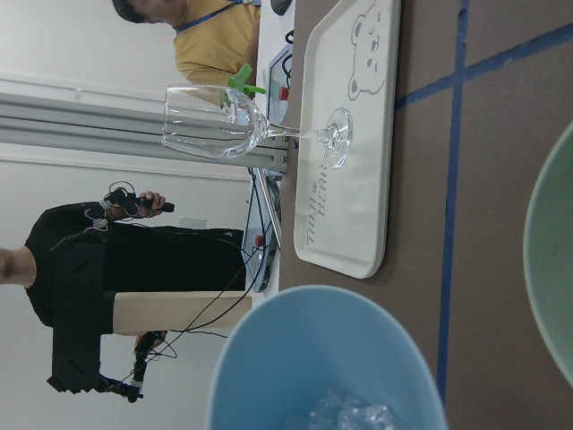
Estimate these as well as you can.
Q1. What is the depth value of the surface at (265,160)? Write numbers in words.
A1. Six hundred forty-five millimetres.

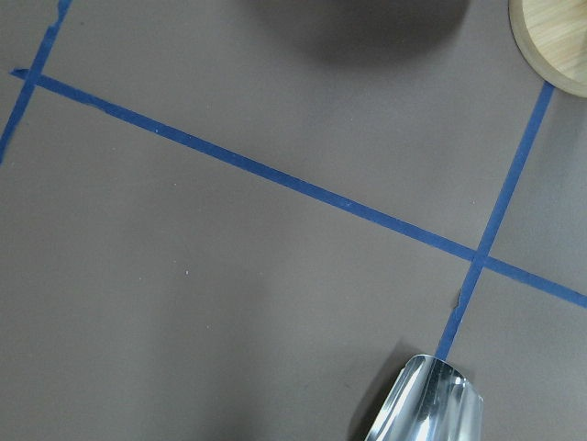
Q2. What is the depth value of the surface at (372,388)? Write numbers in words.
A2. Three hundred fifty millimetres.

